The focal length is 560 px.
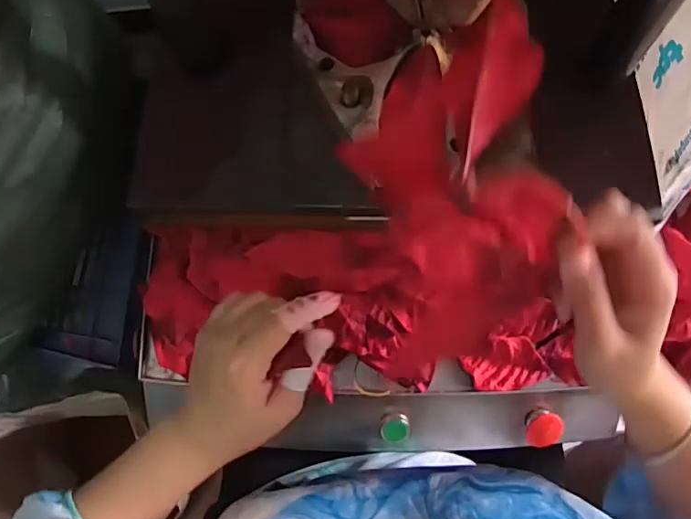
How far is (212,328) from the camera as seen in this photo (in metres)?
0.371

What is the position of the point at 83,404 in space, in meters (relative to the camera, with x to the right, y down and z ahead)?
(-0.291, 0.168, 0.566)

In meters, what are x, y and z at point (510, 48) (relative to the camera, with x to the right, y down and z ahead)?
(0.090, -0.113, 0.279)

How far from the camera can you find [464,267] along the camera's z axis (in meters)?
0.295

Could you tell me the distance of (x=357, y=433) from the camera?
0.552m

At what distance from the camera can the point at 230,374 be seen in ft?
1.084

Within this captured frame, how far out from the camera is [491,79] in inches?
11.07

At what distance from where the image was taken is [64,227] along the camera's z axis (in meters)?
0.532

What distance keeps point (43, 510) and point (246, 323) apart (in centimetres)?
21.0

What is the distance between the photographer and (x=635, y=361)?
0.896 feet

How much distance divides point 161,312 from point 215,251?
79 mm

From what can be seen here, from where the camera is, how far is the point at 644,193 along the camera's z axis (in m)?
0.461

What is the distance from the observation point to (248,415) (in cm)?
34.9

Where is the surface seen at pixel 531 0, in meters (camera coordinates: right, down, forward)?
(0.166, -0.225, 0.437)
